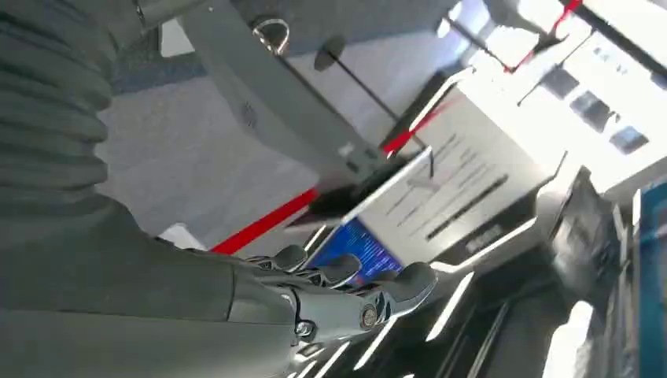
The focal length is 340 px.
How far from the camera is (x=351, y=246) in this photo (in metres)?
6.041

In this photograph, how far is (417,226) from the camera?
537.5 centimetres

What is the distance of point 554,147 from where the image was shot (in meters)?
4.446

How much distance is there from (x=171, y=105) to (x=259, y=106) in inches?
28.20

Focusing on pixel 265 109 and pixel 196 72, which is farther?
pixel 196 72

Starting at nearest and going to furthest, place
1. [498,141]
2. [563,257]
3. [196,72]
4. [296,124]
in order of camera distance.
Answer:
[296,124], [196,72], [563,257], [498,141]

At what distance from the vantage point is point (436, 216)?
5178 millimetres

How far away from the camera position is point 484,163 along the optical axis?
462.3 centimetres

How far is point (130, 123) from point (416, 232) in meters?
4.588

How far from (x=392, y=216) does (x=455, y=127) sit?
170.4 cm

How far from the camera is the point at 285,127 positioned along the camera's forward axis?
1.097m

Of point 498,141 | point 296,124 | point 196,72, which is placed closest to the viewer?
point 296,124

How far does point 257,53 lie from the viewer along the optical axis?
1227mm

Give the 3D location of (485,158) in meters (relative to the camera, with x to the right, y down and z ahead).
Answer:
(2.057, -0.443, 4.604)

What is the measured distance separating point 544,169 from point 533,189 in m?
0.286

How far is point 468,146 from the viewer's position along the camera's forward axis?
467.0cm

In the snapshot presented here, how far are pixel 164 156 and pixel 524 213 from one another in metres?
4.418

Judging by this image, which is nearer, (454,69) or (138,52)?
(138,52)

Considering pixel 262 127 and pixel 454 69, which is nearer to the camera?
pixel 262 127

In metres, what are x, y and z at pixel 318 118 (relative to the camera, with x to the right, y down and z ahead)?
(-0.051, -0.245, 1.149)

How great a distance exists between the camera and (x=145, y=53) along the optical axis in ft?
4.306

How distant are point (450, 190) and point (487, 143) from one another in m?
0.822

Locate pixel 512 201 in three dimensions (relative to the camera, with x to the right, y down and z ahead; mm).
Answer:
(2407, 133, 4571)
